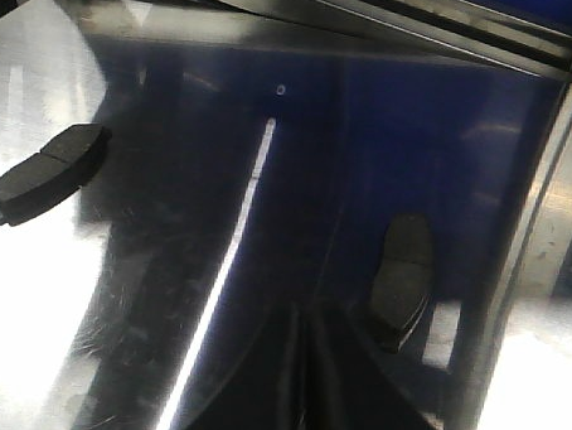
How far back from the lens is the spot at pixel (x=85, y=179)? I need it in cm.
45.6 cm.

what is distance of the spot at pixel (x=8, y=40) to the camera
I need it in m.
0.595 m.

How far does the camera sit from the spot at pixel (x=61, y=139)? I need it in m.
0.468 m.

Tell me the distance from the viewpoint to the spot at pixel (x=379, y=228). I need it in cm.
42.1 cm.

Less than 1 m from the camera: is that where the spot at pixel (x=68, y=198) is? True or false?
True.

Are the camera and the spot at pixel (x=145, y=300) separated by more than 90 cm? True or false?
False.

